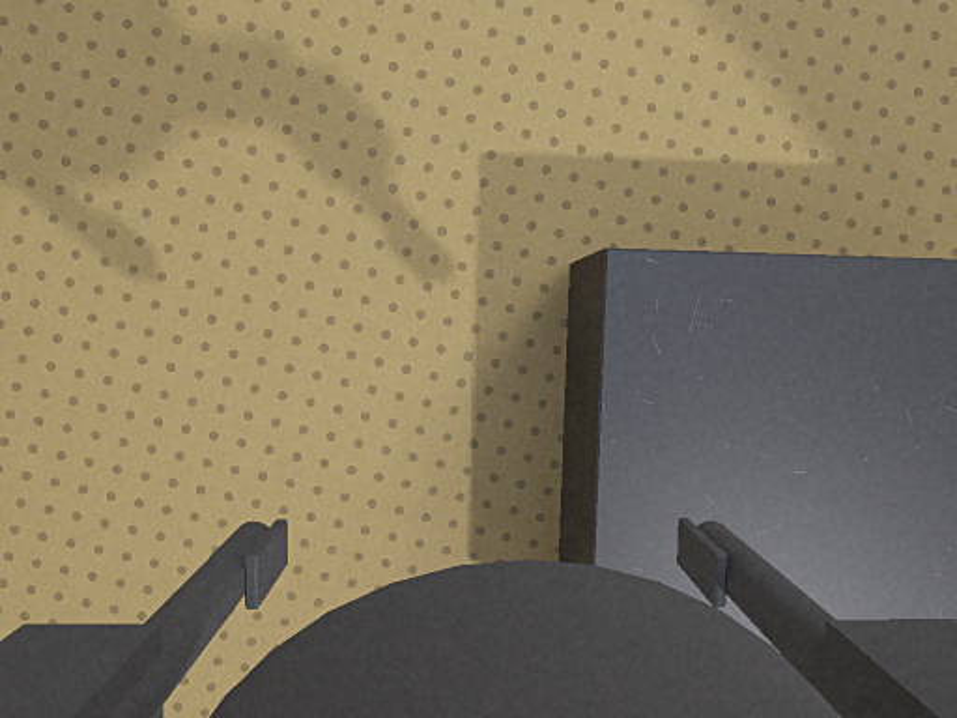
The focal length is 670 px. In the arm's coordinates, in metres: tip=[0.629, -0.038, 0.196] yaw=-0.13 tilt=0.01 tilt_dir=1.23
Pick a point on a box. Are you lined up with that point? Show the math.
Box: pixel (767, 421)
Where the gripper would land: (473, 445)
Gap right in the image ≈ 0.084 m
Gap up in the image ≈ 0.020 m
Image right, in the arm's axes = (cos(yaw), sin(yaw)) = (cos(-0.13), sin(-0.13)) = (0.992, -0.130)
Image up, in the arm's axes = (-sin(yaw), cos(yaw)) = (0.130, 0.992)
Move = gap right × image right + gap up × image up = 0.084 × (0.992, -0.130) + 0.020 × (0.130, 0.992) = (0.086, 0.009) m
Goal = tip + move = (0.629, -0.038) + (0.086, 0.009) = (0.715, -0.029) m
Length of the move = √(0.086² + 0.009²) = 0.086 m
Lined up (within 0.02 m)? 0.086 ≥ 0.02, so no
